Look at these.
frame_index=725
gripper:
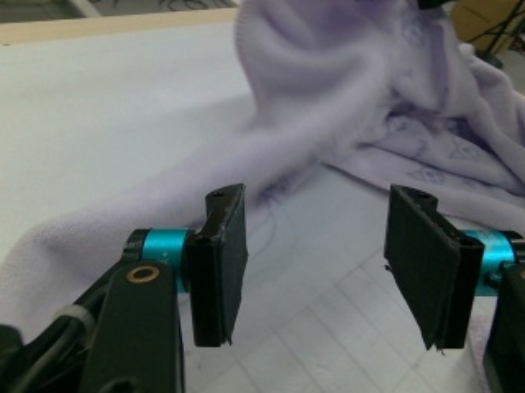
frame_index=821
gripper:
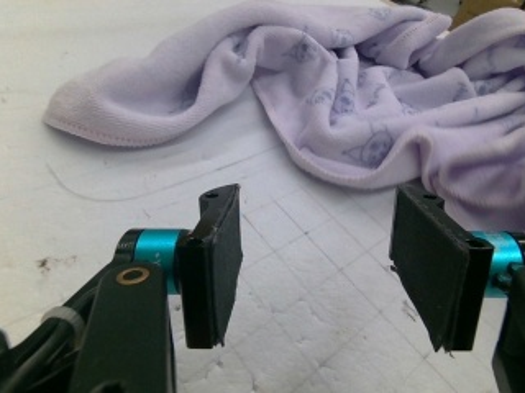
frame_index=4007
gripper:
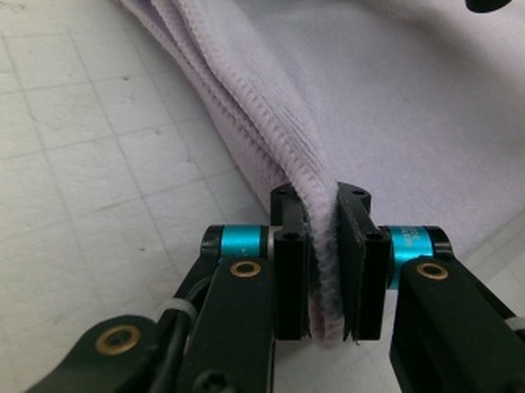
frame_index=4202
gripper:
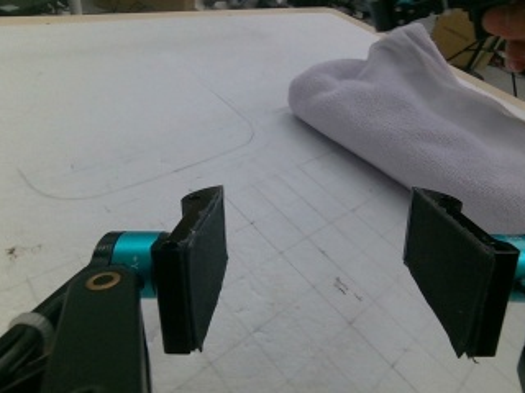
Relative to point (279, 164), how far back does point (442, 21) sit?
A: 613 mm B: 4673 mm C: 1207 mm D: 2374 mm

D: 2374 mm

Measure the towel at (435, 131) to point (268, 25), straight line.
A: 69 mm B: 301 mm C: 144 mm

B: 301 mm

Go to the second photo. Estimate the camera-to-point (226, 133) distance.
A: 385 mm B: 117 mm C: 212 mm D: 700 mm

C: 212 mm

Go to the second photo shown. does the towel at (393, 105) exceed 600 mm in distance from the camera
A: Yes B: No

B: No

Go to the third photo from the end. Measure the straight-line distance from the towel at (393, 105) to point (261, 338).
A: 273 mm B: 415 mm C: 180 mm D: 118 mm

C: 180 mm

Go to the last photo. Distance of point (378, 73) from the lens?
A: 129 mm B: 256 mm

B: 256 mm

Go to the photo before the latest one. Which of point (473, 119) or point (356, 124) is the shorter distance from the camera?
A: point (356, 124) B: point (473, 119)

A: point (356, 124)

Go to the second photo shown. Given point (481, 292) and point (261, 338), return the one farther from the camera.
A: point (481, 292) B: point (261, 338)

B: point (261, 338)

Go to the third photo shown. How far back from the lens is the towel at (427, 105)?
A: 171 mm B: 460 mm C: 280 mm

A: 171 mm

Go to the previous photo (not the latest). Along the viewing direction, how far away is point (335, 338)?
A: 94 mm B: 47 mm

A: 94 mm

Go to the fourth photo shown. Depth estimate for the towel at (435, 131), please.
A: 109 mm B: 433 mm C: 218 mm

C: 218 mm

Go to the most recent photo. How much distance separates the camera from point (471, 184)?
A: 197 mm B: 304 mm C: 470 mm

A: 197 mm

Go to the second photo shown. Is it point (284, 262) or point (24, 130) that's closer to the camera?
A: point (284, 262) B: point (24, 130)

A: point (284, 262)

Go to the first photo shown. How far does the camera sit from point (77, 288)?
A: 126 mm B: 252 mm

A: 126 mm

